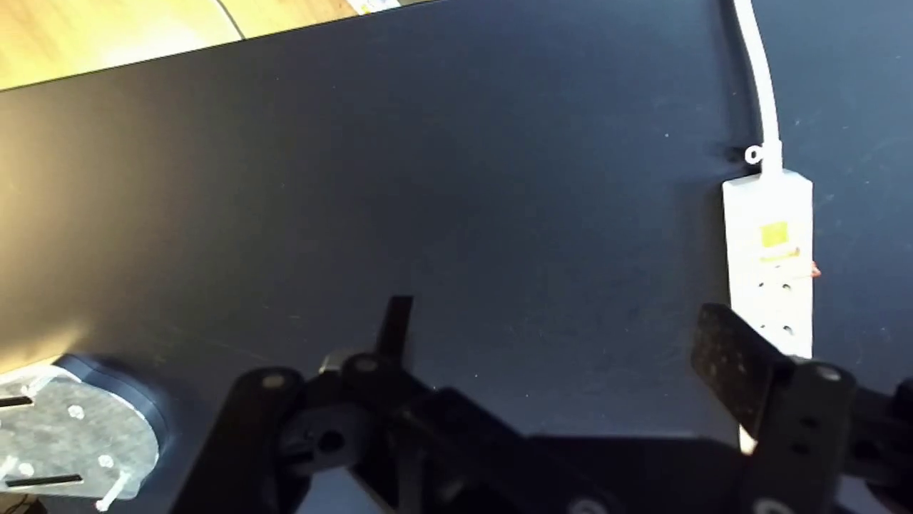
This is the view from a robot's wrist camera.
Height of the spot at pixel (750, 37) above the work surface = 1.9 centimeters
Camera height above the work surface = 43.9 centimeters
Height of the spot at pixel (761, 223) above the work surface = 3.1 centimeters
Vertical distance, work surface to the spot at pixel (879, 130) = 0.0 centimeters
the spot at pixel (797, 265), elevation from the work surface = 3.4 centimeters
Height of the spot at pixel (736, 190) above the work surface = 2.1 centimeters
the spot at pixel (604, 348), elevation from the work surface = 0.0 centimeters
